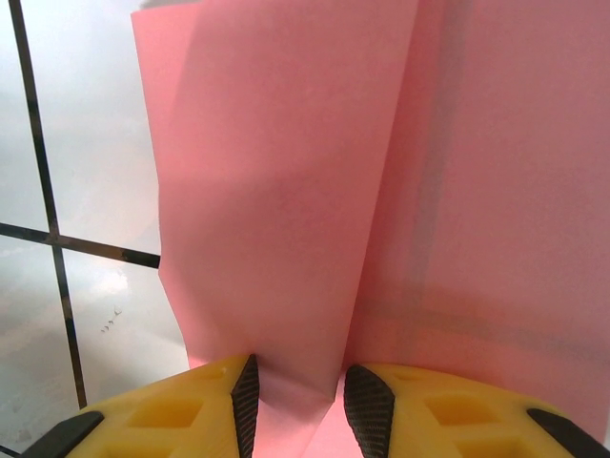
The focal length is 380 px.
You point straight at the paper at (327, 133) after moving 0.002 metres to the right and 0.059 metres up.
